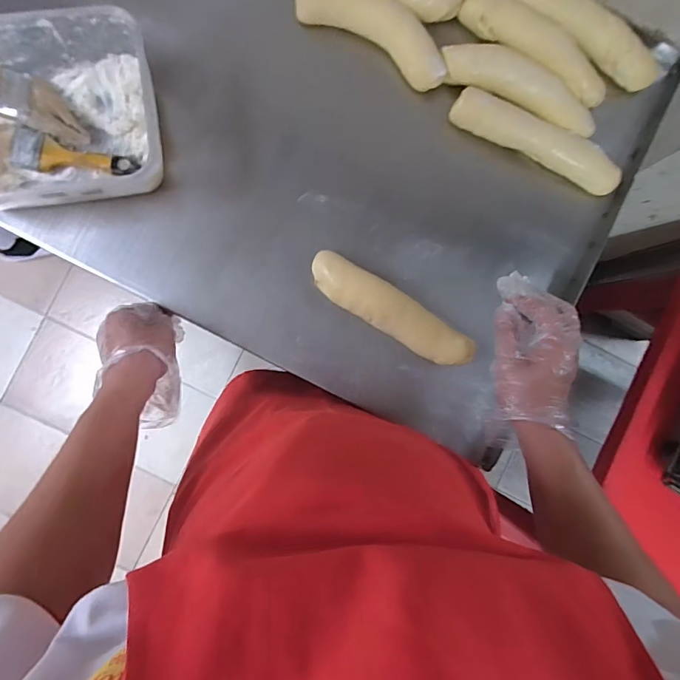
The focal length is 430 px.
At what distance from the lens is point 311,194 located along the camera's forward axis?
1.826 feet

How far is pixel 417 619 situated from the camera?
15.8 cm

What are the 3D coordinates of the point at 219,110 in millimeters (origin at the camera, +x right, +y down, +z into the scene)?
(-155, -296, 550)

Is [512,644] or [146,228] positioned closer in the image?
[512,644]

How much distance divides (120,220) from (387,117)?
14.54 inches

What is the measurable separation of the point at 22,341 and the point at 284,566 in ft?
5.02

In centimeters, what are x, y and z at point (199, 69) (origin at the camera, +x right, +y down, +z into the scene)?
(-18.6, -35.8, 56.4)

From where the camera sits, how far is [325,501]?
275 millimetres

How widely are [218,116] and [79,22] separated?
0.546 feet

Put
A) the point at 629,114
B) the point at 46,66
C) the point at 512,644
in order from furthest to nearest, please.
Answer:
the point at 629,114
the point at 46,66
the point at 512,644

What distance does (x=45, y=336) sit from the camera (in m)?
1.38

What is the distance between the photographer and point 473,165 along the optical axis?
0.57m

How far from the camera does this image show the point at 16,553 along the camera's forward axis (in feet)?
1.08

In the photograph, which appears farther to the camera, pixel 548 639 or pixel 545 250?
pixel 545 250

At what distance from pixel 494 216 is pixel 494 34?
0.777ft

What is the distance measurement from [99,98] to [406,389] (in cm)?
54.7

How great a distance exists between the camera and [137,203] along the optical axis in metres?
0.54

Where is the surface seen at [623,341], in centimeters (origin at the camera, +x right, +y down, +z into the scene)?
(97.3, 0.4, 146.5)

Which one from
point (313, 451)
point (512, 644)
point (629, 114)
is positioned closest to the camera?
point (512, 644)

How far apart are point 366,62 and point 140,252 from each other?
38.4 centimetres

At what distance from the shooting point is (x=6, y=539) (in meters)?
0.33

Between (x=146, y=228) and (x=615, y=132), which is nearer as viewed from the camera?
(x=146, y=228)

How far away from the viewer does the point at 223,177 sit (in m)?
0.55
